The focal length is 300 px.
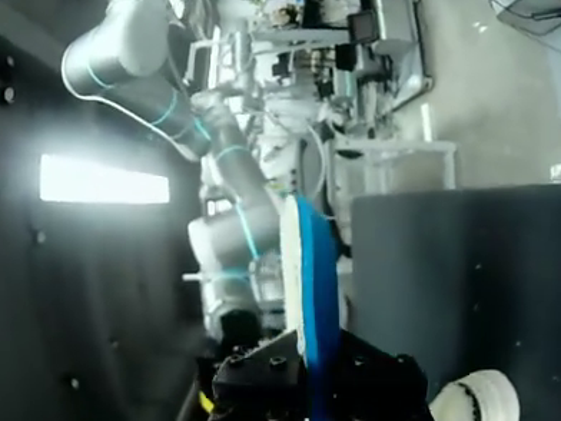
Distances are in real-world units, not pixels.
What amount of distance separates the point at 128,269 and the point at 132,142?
62.32 inches

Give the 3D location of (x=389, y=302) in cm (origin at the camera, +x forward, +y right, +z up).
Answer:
(49.9, 19.4, -16.6)

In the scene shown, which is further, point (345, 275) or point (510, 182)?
point (345, 275)

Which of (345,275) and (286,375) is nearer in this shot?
(286,375)

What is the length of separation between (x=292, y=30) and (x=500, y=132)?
147.4 centimetres

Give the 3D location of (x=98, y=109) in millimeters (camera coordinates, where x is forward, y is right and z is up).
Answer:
(2677, -1971, 1075)

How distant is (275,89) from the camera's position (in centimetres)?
350.0

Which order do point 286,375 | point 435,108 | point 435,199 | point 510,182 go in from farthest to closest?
point 435,108 > point 510,182 > point 435,199 > point 286,375

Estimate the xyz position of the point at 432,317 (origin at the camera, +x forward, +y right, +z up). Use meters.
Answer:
(0.331, 0.190, -0.135)

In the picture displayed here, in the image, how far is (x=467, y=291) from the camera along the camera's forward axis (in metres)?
0.26

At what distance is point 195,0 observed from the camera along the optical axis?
3952mm

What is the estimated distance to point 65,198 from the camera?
4.851ft

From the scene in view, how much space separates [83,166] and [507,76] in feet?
7.68

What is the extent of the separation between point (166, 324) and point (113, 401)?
168.8 cm

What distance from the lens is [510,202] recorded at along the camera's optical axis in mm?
192

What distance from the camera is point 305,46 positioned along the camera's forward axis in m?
1.91

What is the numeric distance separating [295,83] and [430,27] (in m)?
2.26

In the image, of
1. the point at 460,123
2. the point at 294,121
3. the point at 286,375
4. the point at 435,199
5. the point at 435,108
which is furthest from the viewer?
the point at 294,121

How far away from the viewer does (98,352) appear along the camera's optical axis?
2613mm

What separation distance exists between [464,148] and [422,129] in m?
0.49

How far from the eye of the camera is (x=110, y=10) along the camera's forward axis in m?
0.35

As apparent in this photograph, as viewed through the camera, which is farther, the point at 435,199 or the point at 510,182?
the point at 510,182

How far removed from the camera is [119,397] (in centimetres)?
275.1
